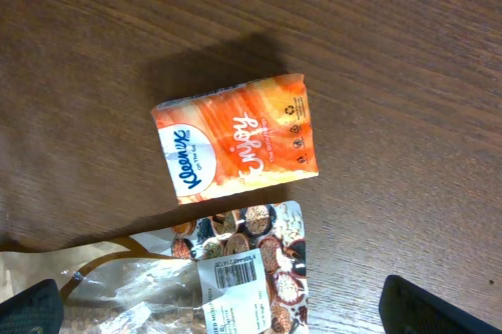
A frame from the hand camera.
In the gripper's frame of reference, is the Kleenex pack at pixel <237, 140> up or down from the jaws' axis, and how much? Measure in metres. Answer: 0.020 metres up
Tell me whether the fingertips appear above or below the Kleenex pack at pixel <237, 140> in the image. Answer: Below
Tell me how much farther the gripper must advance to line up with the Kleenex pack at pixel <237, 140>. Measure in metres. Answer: 0.080 metres
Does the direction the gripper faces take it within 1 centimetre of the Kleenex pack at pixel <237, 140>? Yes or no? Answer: No
